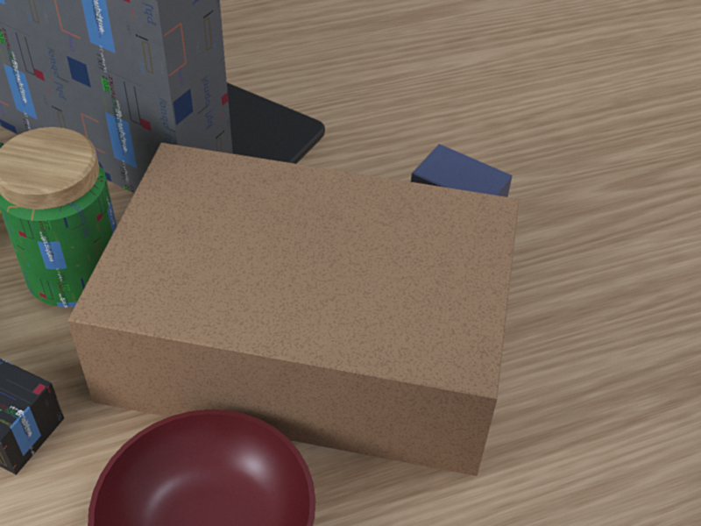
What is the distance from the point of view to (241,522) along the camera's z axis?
48.9cm

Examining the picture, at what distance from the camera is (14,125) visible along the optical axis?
2.274ft

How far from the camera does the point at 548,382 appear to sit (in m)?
0.560

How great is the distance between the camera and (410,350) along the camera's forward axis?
47.6 centimetres

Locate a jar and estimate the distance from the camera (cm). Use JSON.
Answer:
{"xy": [55, 210], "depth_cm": 52.5}

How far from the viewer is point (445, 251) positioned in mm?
525

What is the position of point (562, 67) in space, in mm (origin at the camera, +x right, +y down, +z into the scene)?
(180, -166, 781)

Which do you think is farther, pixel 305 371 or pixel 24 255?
pixel 24 255

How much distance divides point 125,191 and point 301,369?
0.839 feet

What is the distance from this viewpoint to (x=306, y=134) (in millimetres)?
698

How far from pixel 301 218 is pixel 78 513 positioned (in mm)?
203

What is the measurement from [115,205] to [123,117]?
2.91 inches

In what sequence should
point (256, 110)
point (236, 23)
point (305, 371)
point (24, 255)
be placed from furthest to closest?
point (236, 23), point (256, 110), point (24, 255), point (305, 371)

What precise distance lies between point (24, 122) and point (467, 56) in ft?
1.194

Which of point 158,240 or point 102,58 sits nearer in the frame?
point 158,240

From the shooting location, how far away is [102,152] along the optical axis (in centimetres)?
64.8

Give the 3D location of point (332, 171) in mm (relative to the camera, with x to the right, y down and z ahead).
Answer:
(-11, -56, 567)

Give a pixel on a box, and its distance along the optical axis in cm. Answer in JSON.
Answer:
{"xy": [305, 304], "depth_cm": 49.5}

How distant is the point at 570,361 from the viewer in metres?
0.572
